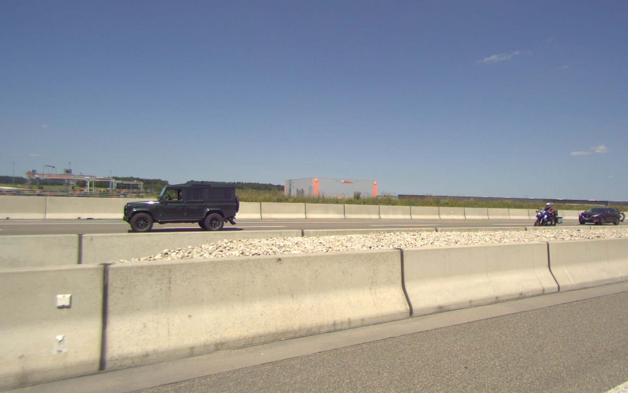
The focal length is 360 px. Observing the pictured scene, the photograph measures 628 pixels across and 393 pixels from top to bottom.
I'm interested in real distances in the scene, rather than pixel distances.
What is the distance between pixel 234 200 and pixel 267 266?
12.4 meters

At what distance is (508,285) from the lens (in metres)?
5.76

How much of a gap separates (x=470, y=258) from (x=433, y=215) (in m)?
29.0

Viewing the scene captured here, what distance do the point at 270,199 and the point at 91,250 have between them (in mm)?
11710

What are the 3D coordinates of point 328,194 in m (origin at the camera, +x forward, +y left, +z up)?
(32.70, -1.40, 0.17)

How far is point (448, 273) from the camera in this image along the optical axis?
534 centimetres

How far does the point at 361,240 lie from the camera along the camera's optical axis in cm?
613

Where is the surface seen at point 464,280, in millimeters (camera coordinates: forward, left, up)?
(5424, -2324, -1234)

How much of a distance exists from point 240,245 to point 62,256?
2415mm

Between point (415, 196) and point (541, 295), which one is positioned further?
point (415, 196)

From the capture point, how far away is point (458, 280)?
5.39 metres

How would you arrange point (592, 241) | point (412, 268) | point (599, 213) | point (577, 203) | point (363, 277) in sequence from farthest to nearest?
point (577, 203)
point (599, 213)
point (592, 241)
point (412, 268)
point (363, 277)

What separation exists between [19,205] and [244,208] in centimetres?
1262

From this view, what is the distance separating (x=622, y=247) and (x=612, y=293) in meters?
2.68

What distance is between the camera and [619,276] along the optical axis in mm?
7477

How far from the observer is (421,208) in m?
32.7

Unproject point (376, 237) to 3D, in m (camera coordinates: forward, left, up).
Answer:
(6.52, -1.15, -0.73)

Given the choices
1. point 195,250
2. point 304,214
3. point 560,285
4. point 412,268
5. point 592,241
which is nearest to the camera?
point 412,268

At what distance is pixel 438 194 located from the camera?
127 ft

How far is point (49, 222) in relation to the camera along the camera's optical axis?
1759cm

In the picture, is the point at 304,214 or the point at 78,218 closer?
the point at 78,218

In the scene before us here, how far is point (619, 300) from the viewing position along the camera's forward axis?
5.50 metres
